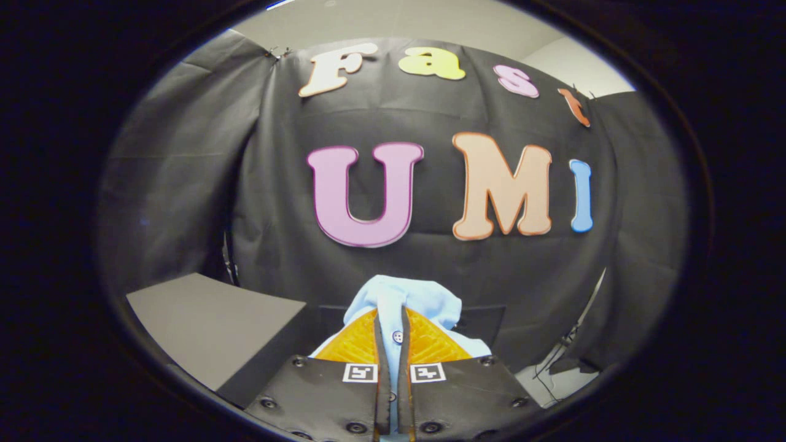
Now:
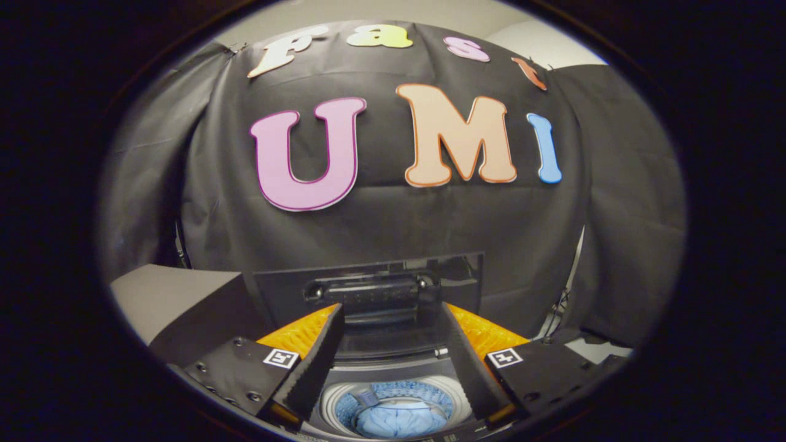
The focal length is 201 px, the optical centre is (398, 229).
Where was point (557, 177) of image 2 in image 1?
[588, 225]
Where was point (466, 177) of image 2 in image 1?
[506, 231]
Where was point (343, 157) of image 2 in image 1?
[399, 204]
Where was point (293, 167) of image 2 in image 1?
[350, 205]
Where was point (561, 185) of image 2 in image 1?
[590, 234]
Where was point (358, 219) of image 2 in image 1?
[406, 259]
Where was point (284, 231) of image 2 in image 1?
[337, 261]
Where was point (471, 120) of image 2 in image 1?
[518, 174]
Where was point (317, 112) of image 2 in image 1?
[375, 153]
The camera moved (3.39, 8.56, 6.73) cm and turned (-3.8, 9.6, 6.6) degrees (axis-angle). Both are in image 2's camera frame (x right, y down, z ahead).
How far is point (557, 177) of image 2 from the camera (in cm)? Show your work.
In image 1: (588, 225)
Lens distortion: too large to triangulate
Depth ≈ 52.3 cm
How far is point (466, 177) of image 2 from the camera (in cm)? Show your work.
In image 1: (506, 231)
Lens distortion: too large to triangulate
Depth ≈ 46.8 cm
